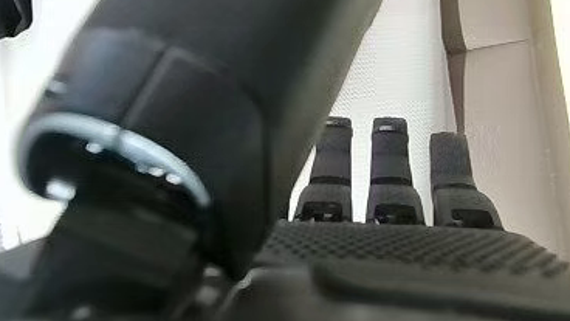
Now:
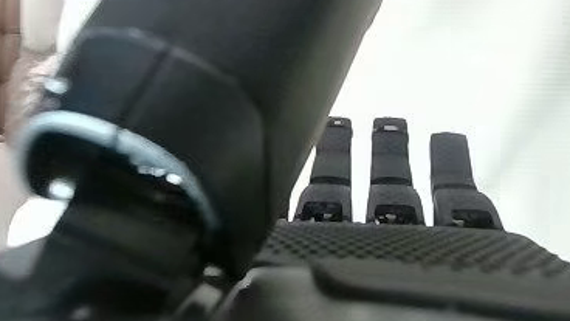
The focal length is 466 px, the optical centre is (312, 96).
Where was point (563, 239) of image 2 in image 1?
hidden
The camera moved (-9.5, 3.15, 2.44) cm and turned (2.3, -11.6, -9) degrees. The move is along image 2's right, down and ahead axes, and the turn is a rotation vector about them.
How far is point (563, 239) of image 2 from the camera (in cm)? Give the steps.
Match in image 1: hidden, so can't triangulate
Estimated depth ≈ 37.7 cm
